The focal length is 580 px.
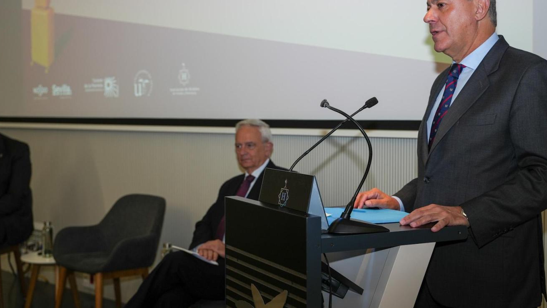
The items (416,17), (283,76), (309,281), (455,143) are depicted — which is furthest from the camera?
(283,76)

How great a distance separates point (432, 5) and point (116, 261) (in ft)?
8.20

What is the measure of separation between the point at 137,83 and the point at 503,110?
10.1 feet

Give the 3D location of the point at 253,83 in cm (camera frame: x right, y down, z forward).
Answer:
(-12, -43, 354)

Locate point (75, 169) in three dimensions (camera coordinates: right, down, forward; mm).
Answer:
(-1633, 129, 4767)

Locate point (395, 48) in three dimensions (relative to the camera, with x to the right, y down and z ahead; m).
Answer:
(0.63, -0.54, 2.96)

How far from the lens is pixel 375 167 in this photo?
3.13m

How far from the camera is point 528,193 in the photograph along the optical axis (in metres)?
1.50

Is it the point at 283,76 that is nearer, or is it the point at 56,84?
the point at 283,76

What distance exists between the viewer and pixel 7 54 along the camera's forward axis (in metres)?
5.19

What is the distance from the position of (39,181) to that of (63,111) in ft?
2.52

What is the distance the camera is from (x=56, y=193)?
4.96 meters

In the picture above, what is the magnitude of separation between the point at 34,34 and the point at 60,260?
226 cm

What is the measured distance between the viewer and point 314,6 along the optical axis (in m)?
3.25

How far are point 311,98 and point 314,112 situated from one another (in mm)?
83

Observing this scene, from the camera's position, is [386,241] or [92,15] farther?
[92,15]

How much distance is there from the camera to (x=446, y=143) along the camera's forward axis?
5.56ft

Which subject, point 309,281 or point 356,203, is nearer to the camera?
point 309,281

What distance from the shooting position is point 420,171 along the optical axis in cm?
187

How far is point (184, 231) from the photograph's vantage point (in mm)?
4092

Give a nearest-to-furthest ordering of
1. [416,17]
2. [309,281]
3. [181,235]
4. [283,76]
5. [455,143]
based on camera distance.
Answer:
[309,281] < [455,143] < [416,17] < [283,76] < [181,235]

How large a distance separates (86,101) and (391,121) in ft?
8.64

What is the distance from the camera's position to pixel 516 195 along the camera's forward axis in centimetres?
151
